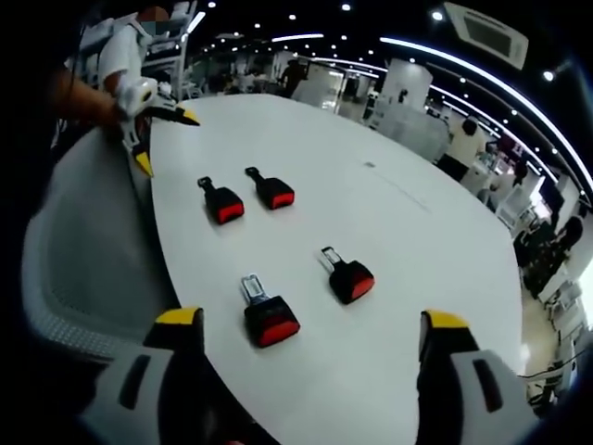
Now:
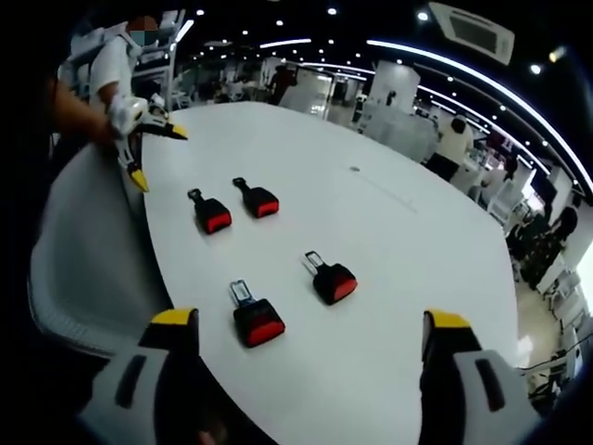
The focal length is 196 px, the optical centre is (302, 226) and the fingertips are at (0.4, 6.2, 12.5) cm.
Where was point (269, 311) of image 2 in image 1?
[283, 310]
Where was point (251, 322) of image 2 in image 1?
[263, 321]
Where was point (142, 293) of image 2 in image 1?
[146, 292]
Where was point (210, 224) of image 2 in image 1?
[222, 214]
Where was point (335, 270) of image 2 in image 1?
[353, 267]
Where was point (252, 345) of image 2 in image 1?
[264, 345]
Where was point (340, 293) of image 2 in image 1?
[357, 292]
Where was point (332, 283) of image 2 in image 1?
[349, 281]
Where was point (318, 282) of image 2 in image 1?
[334, 279]
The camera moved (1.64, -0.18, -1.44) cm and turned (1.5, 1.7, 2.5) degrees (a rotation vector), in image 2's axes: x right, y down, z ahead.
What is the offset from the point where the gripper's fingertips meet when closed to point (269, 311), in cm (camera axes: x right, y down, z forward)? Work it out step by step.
In image 1: (283, 310)
Lens distortion: too large to triangulate
Estimated depth: about 20.2 cm
Right of the camera: about -3.8 cm
Down from the camera: about 9.5 cm
From the fingertips = (right, down, depth) - fingertips = (-3.8, 9.5, 20.2) - (0.4, 6.2, 12.5) = (-4.2, 3.3, 7.7) cm
Would closing now pinch that exact spot? no
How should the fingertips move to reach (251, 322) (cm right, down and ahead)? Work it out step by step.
In image 1: (263, 321)
Lens distortion: too large to triangulate
Estimated depth: about 18.7 cm
Right of the camera: about -5.5 cm
Down from the camera: about 10.2 cm
From the fingertips = (right, down, depth) - fingertips = (-5.5, 10.2, 18.7) - (0.4, 6.2, 12.5) = (-5.9, 4.0, 6.2) cm
Would closing now pinch that exact spot? no
